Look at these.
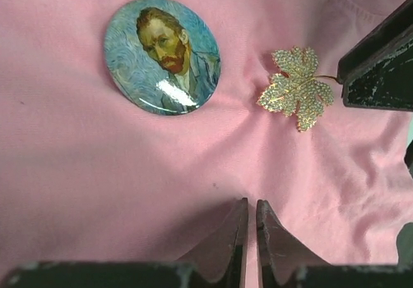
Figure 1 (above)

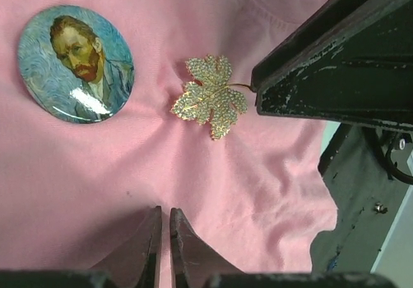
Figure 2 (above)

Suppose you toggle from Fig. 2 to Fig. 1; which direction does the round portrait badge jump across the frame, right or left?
right
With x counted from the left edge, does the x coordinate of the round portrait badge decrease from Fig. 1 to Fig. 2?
yes
